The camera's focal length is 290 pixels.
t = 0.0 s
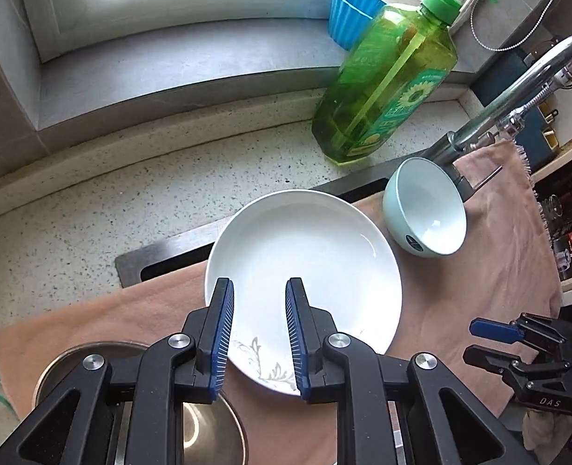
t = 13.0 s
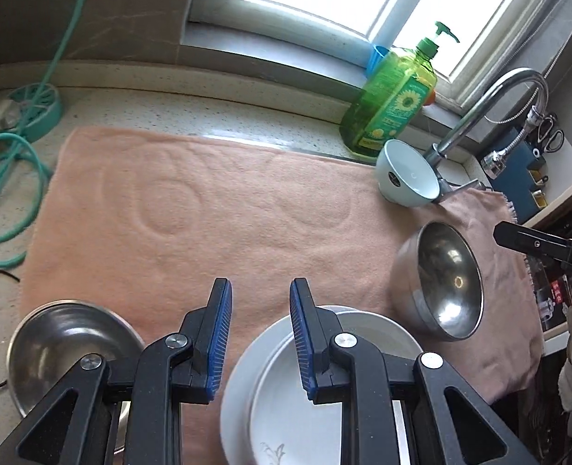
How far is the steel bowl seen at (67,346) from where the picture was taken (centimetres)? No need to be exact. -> 15 centimeters.
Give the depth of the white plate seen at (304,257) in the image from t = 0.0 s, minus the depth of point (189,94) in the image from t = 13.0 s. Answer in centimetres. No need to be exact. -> -14 centimeters.
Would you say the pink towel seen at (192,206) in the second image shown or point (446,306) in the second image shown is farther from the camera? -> Point (446,306) in the second image shown.
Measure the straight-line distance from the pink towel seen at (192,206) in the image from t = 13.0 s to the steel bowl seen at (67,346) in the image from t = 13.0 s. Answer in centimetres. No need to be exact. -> 18 centimeters.
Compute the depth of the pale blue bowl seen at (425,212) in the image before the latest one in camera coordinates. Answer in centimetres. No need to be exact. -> 31 centimeters.
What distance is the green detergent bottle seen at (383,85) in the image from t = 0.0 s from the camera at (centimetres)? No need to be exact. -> 24 centimeters.
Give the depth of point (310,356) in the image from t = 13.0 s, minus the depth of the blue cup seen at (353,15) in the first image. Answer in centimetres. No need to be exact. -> -19 centimeters.
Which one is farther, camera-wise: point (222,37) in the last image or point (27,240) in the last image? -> Point (222,37) in the last image.
